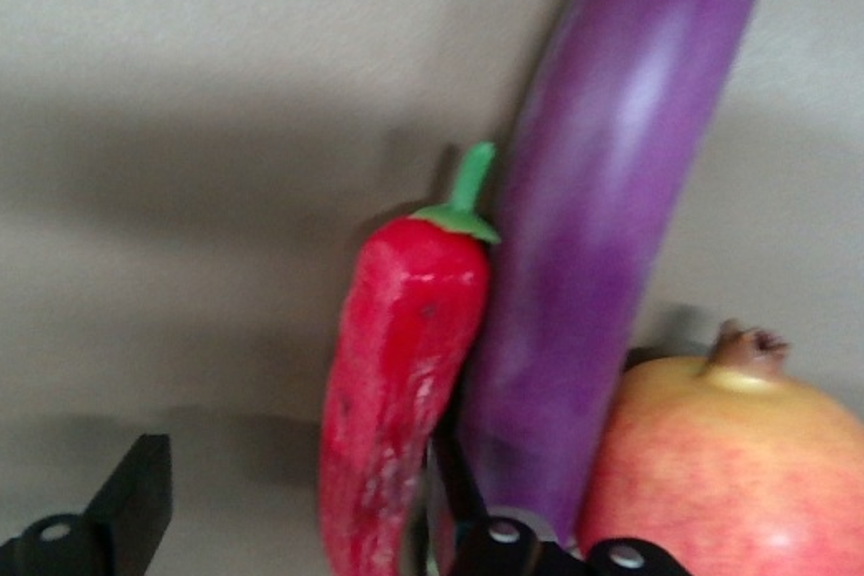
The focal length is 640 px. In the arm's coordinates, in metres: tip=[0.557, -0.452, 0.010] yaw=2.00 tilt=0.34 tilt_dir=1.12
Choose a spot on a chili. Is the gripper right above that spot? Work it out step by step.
Chili: at (399, 381)
Going straight down, the gripper lands at: (288, 423)
Error right in the picture ~ 0.021 m
Error up in the picture ~ 0.032 m
Picture right, in the arm's axes = (cos(yaw), sin(yaw)) = (cos(2.00), sin(2.00)) = (-0.416, 0.909)
Picture up, in the arm's axes = (-sin(yaw), cos(yaw)) = (-0.909, -0.416)
Move = error right * picture right + error up * picture up = 0.021 * (-0.416, 0.909) + 0.032 * (-0.909, -0.416) = (-0.038, 0.006) m
Goal = tip + move = (0.557, -0.452) + (-0.038, 0.006) = (0.519, -0.446) m
Length of the move = sqrt((-0.038)**2 + 0.006**2) = 0.038 m
Lined up (within 0.02 m)? 0.038 >= 0.02, so no
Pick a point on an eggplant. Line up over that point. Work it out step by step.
Eggplant: at (616, 202)
Going straight down, the gripper lands at: (288, 423)
Error right in the picture ~ 0.068 m
Error up in the picture ~ 0.070 m
Picture right, in the arm's axes = (cos(yaw), sin(yaw)) = (cos(2.00), sin(2.00)) = (-0.416, 0.909)
Picture up, in the arm's axes = (-sin(yaw), cos(yaw)) = (-0.909, -0.416)
Move = error right * picture right + error up * picture up = 0.068 * (-0.416, 0.909) + 0.070 * (-0.909, -0.416) = (-0.092, 0.033) m
Goal = tip + move = (0.557, -0.452) + (-0.092, 0.033) = (0.465, -0.419) m
Length of the move = sqrt((-0.092)**2 + 0.033**2) = 0.098 m
Already lined up (within 0.02 m)? 0.098 >= 0.02, so no
